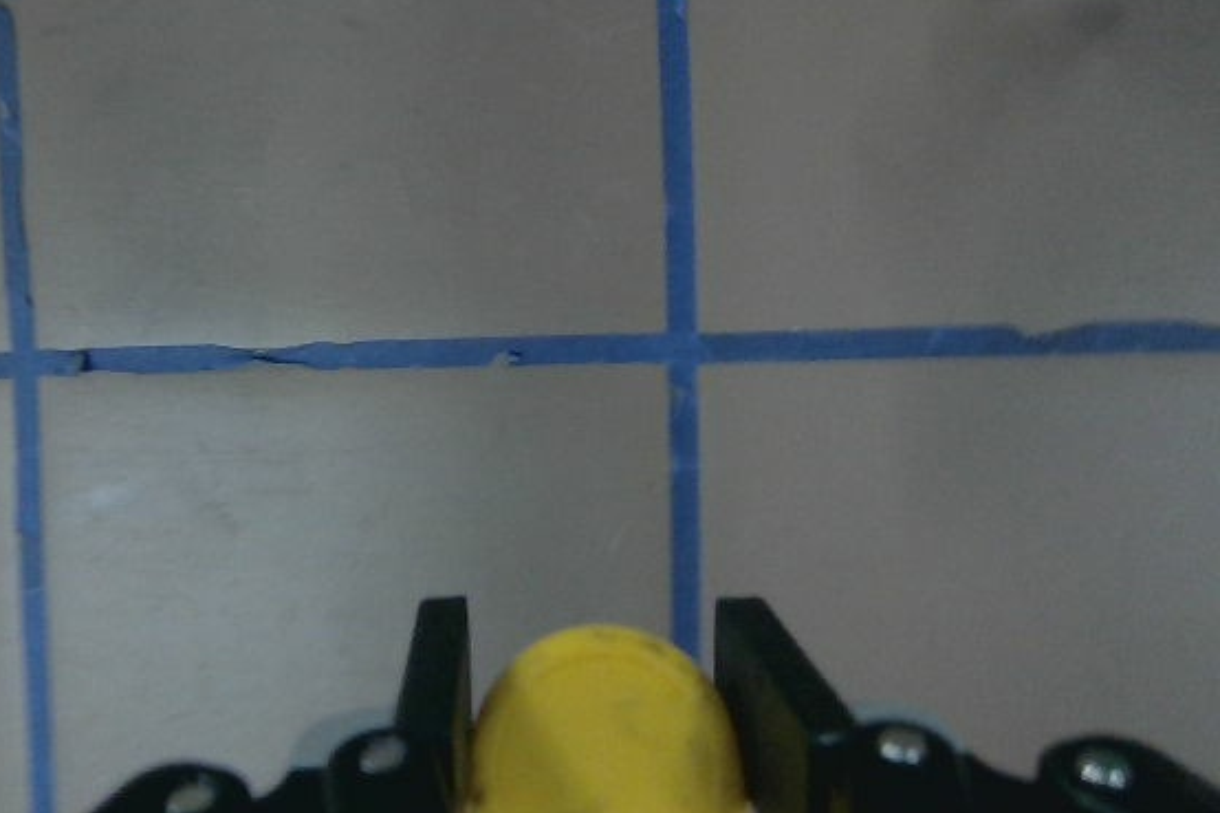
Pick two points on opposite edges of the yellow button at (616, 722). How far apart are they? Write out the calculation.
Actual span ≈ 3.5 cm
Endpoints: (478, 722), (730, 722)
Apparent span = 730 − 478 = 252 px
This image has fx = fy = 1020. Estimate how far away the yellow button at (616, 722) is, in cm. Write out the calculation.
Distance = focal length × actual span ÷ apparent span = 1020 × 3.5 ÷ 252 = 14.2 cm
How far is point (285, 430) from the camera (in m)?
0.364
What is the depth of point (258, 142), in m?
0.359
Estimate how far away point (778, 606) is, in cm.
34.3
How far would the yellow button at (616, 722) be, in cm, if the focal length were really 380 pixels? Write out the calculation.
Distance = focal length × actual span ÷ apparent span = 380 × 3.5 ÷ 252 = 5.3 cm
